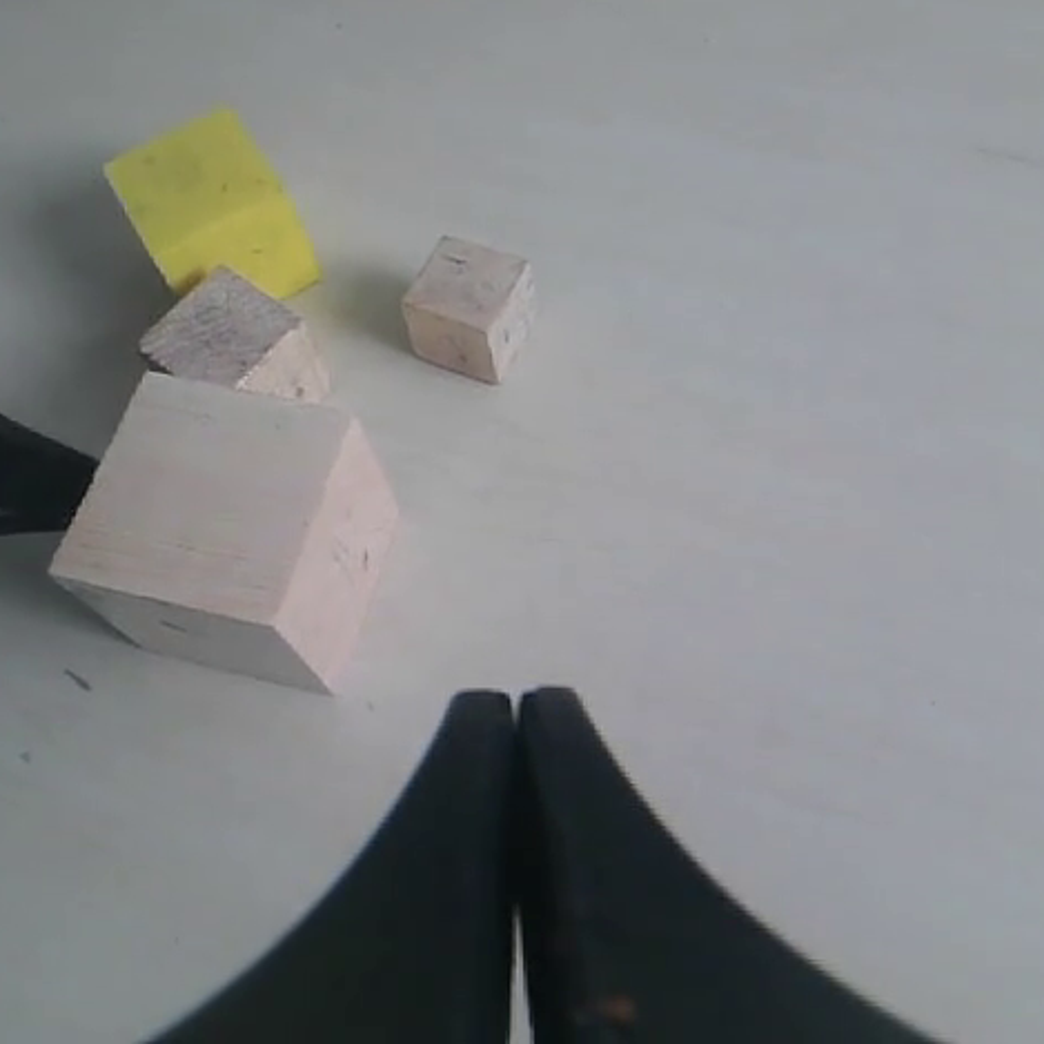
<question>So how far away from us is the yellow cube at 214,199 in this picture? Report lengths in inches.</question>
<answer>17.8 in from the camera.</answer>
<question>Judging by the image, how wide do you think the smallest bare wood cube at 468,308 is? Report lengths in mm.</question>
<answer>Something like 53 mm.</answer>
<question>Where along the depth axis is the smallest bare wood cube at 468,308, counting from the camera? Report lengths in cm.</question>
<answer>Approximately 43.6 cm.</answer>
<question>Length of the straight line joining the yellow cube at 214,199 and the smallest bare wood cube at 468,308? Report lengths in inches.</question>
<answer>I get 4.6 in.</answer>
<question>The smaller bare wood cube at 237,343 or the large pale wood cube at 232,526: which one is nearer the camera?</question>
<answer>Pretty sure it's the large pale wood cube.</answer>
